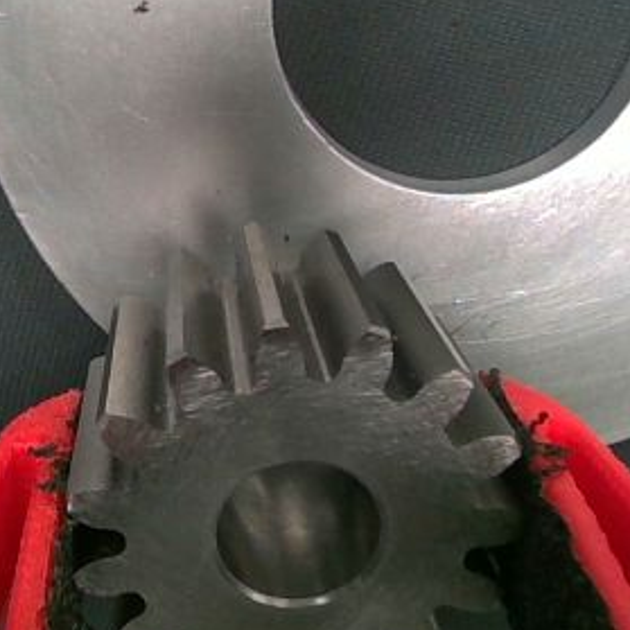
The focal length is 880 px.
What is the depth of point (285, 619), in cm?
8.1
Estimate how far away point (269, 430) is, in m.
0.075
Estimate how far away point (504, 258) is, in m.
0.121
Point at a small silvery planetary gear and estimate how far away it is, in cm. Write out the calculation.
Position in the image: (296, 450)
Edge pixels: (123, 596), (457, 353)
Size in pixels = sqrt((457 - 123)^2 + (596 - 353)^2) = 413 px
Actual size ≈ 3.8 cm
Distance from the camera = focal length * actual size / size in pixels = 880 * 3.8 / 413 = 8.1 cm
